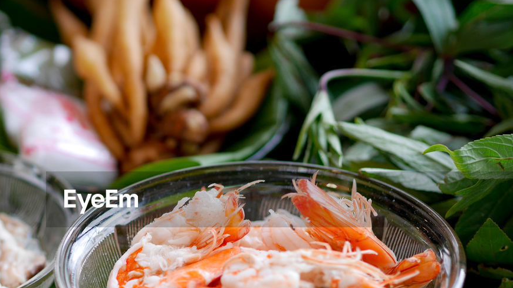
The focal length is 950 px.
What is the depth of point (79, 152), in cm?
42.8
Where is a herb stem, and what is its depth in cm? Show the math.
Pixel: (342, 33)
Edges: (269, 25), (417, 48)
Span in pixels = √((417 − 269)² + (48 − 25)²) = 150 px
Actual span ≈ 7.0 cm
Distance = focal length × actual span ÷ span in pixels = 950 × 7.0 ÷ 150 = 44.3 cm
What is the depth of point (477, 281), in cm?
33.8
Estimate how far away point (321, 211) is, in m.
0.310
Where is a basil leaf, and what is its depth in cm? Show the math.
Pixel: (397, 148)
Edges: (338, 122), (450, 169)
Span in pixels = √((450 − 338)² + (169 − 122)²) = 121 px
Actual span ≈ 4.5 cm
Distance = focal length × actual span ÷ span in pixels = 950 × 4.5 ÷ 121 = 35.3 cm
